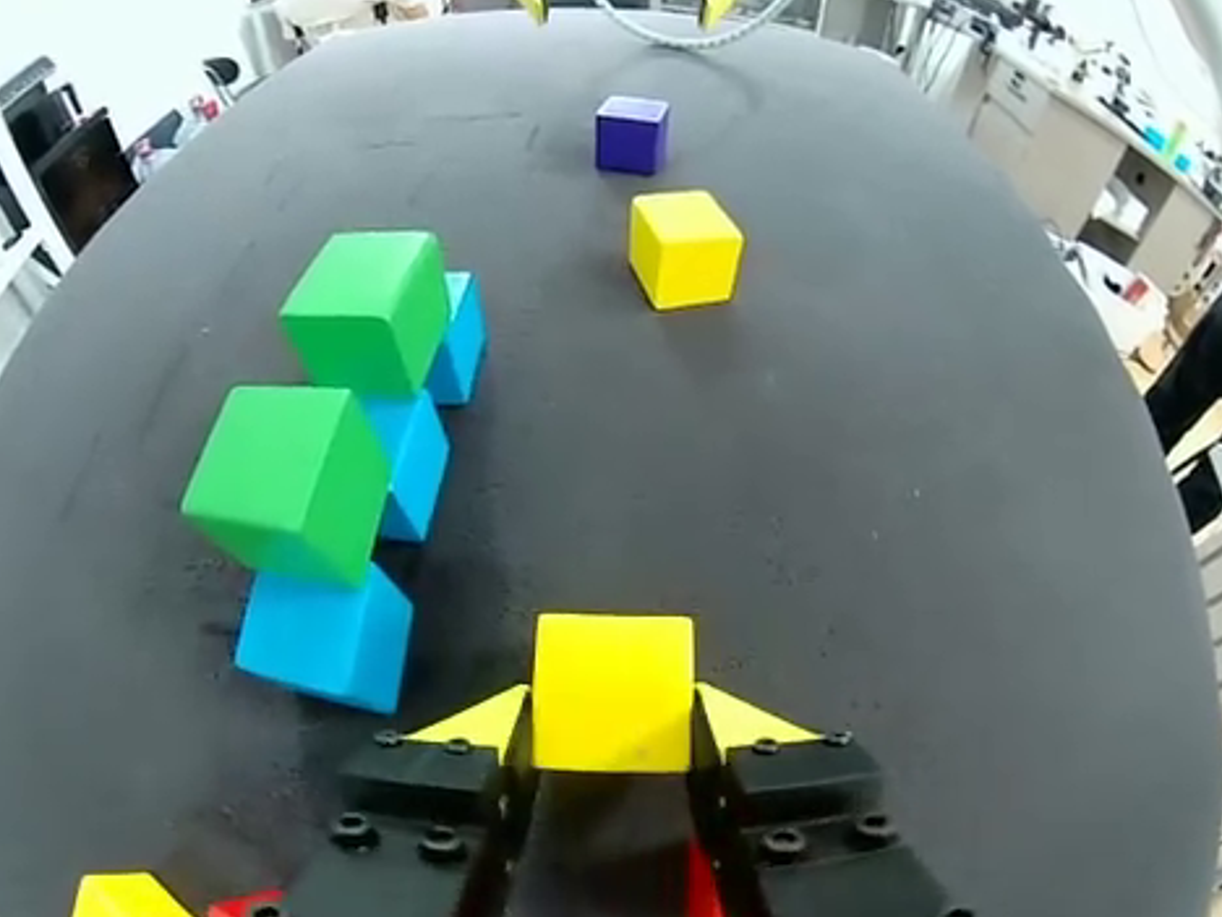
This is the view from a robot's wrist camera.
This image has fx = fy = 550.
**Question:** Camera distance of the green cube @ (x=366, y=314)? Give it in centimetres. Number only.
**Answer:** 10.3

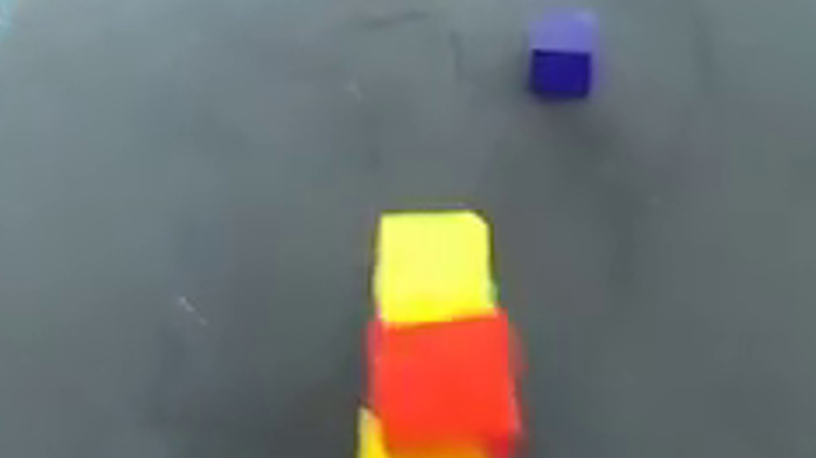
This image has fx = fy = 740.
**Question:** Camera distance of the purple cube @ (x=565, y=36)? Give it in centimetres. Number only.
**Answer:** 35.2

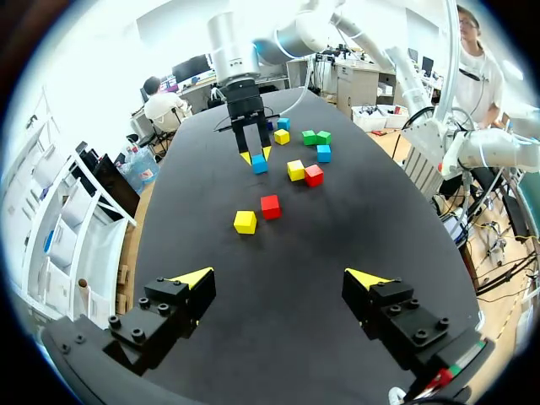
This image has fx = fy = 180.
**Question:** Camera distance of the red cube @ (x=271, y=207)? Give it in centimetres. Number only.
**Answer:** 31.2

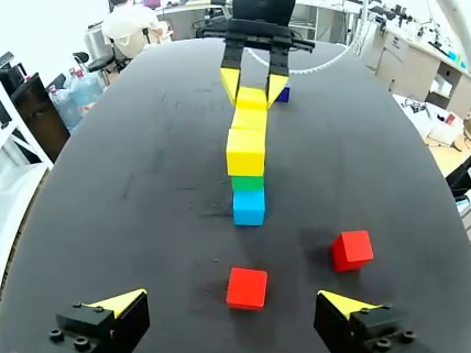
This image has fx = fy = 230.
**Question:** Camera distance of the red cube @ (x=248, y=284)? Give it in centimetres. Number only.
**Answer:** 18.1

